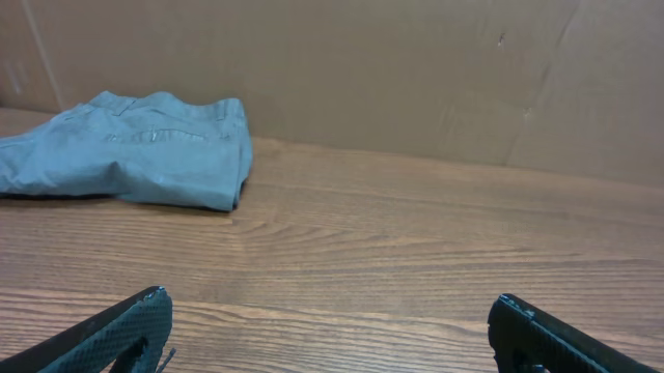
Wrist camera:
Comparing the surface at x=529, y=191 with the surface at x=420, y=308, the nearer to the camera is the surface at x=420, y=308.
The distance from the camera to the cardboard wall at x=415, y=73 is 22 inches.
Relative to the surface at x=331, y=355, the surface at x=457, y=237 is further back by 6 inches.
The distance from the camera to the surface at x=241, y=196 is 17 inches.
